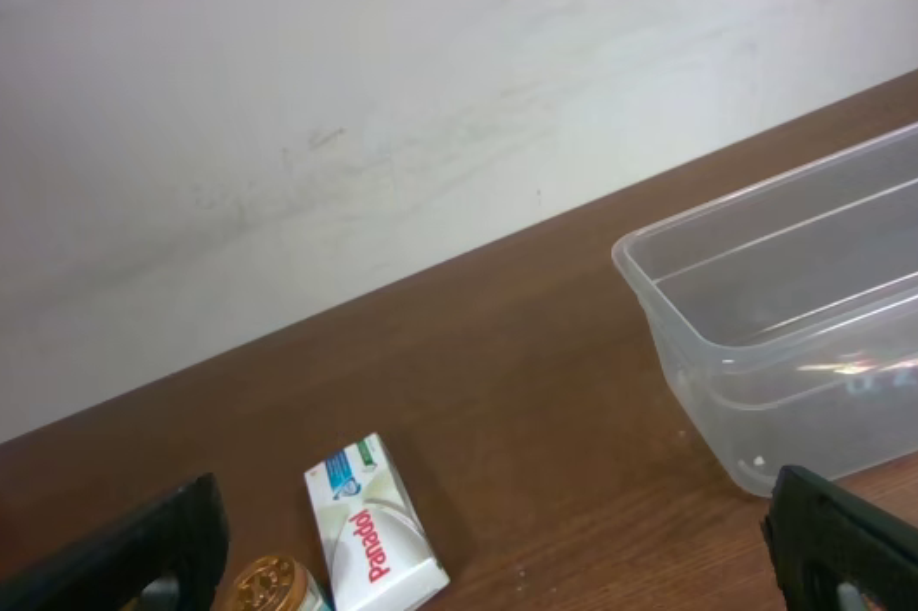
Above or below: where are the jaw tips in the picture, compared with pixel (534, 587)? above
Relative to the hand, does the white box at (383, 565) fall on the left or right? left
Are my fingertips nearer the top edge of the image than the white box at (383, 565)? yes
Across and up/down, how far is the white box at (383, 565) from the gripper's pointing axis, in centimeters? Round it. left by 6cm, down by 16cm
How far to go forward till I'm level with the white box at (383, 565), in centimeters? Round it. 12cm
